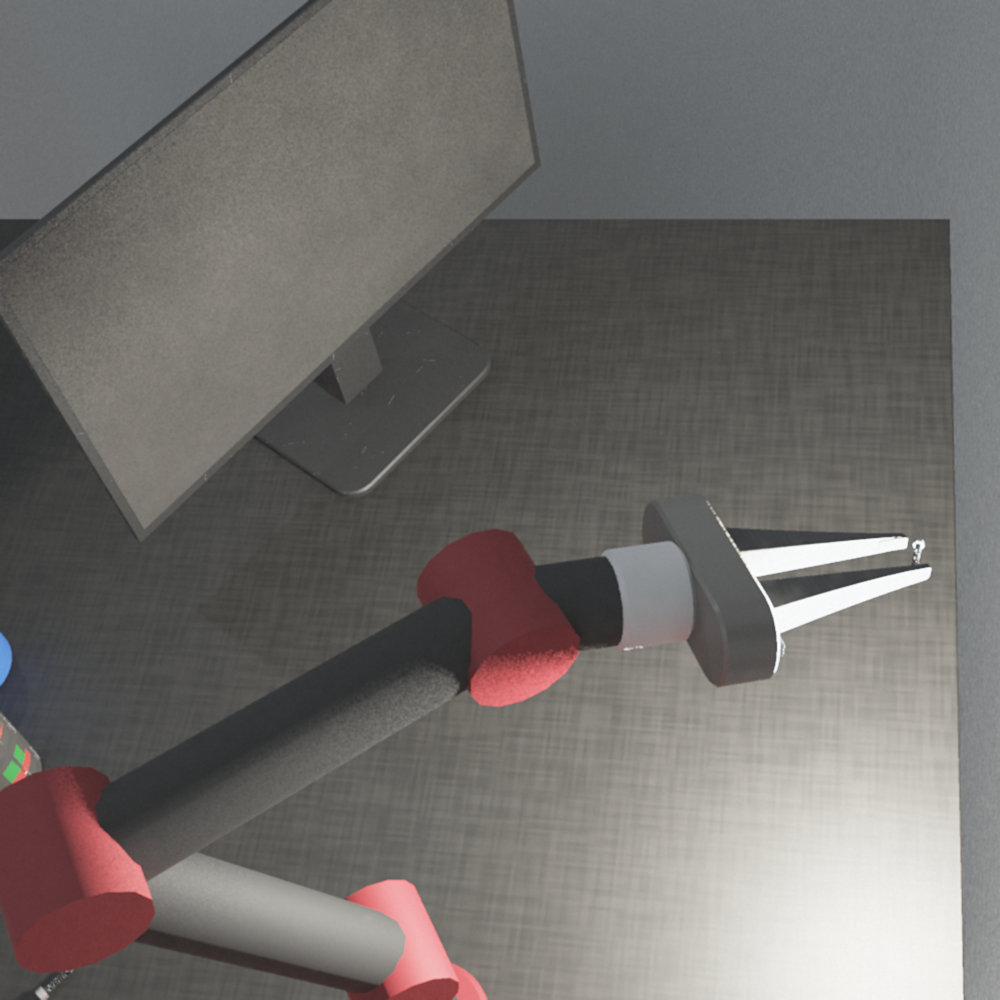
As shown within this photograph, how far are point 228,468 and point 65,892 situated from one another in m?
0.847

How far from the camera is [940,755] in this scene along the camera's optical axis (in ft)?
4.246

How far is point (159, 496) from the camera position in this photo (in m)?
1.418

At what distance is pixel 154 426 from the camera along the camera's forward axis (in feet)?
4.482

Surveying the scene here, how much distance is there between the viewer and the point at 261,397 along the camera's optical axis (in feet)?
4.795

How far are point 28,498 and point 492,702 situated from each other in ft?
2.737

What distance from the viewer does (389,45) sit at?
53.57 inches

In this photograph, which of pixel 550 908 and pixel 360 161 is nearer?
pixel 550 908

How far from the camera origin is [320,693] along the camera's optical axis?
0.857 m

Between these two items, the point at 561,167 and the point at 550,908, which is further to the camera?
the point at 561,167

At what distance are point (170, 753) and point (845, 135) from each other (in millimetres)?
2084

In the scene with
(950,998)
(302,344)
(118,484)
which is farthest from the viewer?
(302,344)

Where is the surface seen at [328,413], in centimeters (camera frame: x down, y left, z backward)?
(-8.8, 17.4, -158.8)

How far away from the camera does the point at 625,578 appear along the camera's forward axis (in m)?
0.919

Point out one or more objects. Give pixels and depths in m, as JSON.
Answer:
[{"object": "monitor", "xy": [279, 254], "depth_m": 1.383}]

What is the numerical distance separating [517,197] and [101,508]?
4.190 feet

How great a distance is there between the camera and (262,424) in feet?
4.867

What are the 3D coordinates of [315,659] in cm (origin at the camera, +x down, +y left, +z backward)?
(14.7, 17.0, -143.6)
